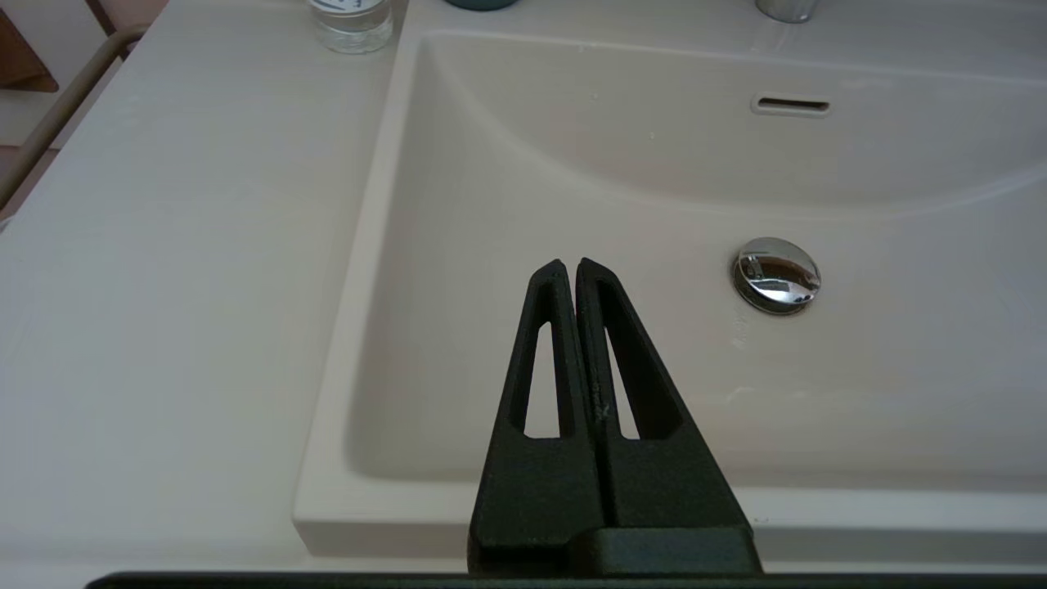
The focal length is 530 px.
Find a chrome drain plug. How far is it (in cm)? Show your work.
Position in the image: (775, 276)
Opposite edges: (739, 252), (812, 300)
Apparent size = sqrt((812 - 739)^2 + (300 - 252)^2) = 87 px
True size: about 6.8 cm
Distance from the camera = focal length * true size / apparent size = 530 * 6.8 / 87 = 41.4 cm
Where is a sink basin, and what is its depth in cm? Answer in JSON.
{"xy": [608, 141], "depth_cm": 45.1}
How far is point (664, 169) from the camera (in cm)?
46.5
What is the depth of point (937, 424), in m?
0.370
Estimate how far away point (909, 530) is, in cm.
20.4
